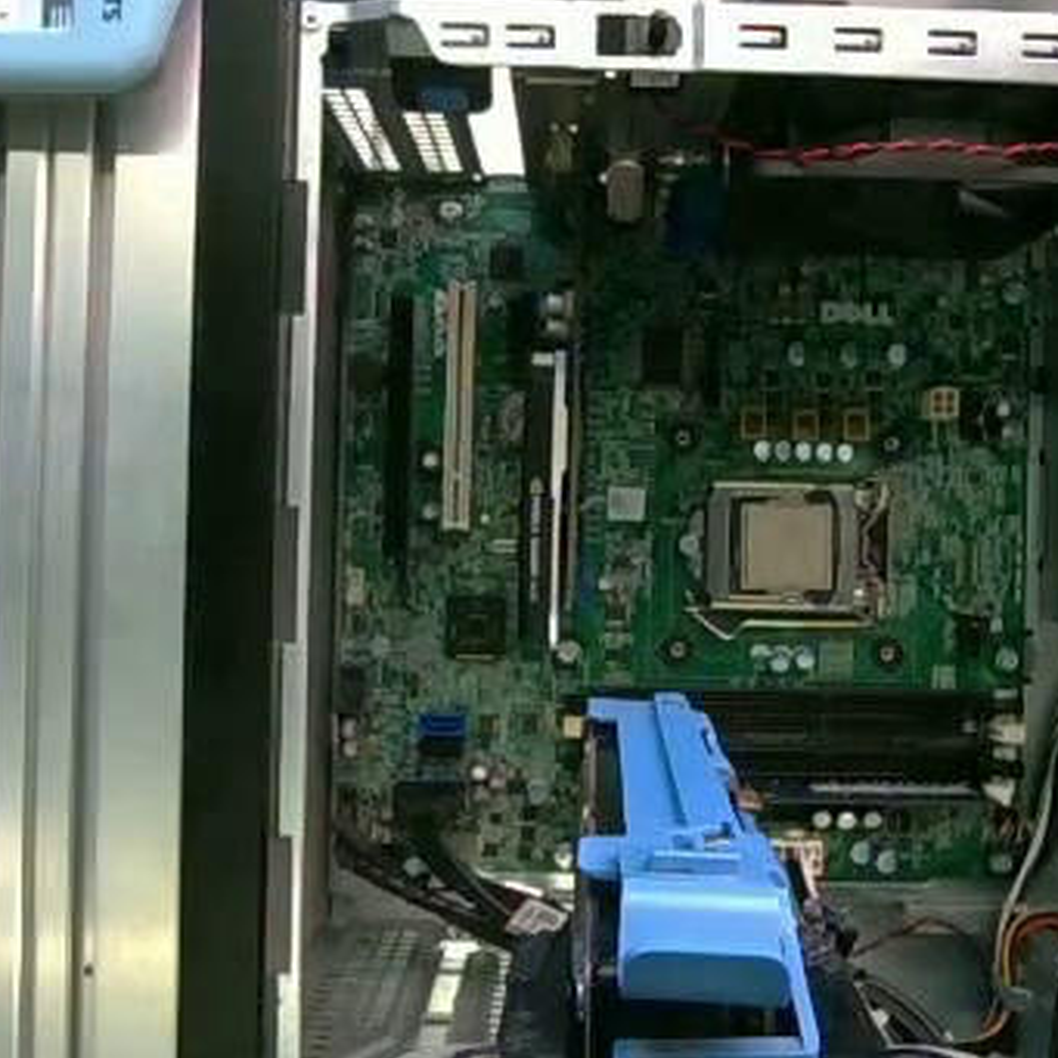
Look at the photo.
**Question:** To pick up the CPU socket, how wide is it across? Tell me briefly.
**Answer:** To grasp the CPU socket, the gripper must open about 0.065m.

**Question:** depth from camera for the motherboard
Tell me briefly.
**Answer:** The camera is separated from the motherboard by 0.436m.

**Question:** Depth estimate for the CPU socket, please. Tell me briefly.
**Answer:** In this image, the depth of the CPU socket is roughly 0.431m.

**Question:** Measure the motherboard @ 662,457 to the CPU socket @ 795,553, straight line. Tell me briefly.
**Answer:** Measured point to point, the motherboard @ 662,457 and the CPU socket @ 795,553 are 0.058m apart.

